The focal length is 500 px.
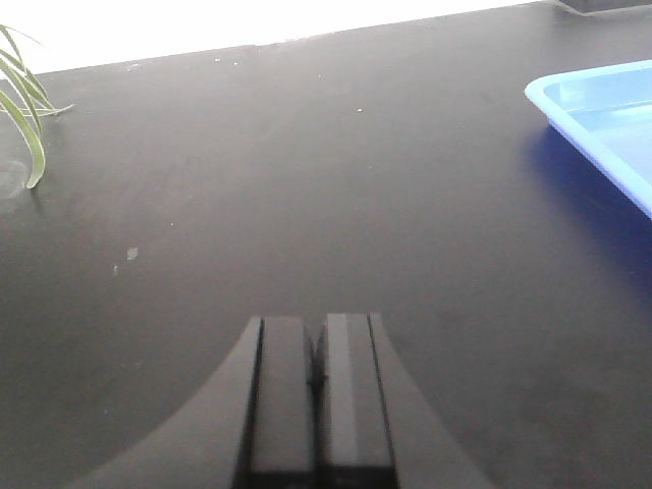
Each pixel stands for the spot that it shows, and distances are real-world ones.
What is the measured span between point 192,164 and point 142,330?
205 mm

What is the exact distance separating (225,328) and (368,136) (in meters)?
0.246

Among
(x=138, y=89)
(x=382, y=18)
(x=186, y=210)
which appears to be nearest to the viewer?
(x=186, y=210)

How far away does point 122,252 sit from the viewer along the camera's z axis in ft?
1.226

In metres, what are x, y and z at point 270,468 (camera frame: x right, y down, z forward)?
(-0.007, 0.035, 0.073)

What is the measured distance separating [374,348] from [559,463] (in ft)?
0.534

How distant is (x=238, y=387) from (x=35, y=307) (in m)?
0.308

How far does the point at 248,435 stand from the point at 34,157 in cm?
51.2

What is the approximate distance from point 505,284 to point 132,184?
1.075ft

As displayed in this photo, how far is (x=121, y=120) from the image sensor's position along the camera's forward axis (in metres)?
0.579

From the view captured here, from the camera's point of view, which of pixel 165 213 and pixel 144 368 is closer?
pixel 144 368

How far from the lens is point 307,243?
352 mm

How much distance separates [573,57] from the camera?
1.806ft

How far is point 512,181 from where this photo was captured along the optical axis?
0.376 metres

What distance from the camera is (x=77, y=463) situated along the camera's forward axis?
24.1 cm

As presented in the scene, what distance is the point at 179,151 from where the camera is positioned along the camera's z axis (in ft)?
1.632

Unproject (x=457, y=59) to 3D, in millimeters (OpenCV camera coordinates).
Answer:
(165, -192, 591)

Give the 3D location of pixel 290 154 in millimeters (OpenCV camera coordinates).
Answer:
(-24, -63, 460)

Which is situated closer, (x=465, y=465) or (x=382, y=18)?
(x=465, y=465)

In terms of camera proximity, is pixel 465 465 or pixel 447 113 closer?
pixel 465 465

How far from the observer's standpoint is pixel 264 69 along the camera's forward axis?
65.4 cm

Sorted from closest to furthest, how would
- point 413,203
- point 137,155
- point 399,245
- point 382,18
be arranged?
point 399,245
point 413,203
point 137,155
point 382,18

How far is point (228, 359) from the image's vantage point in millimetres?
96
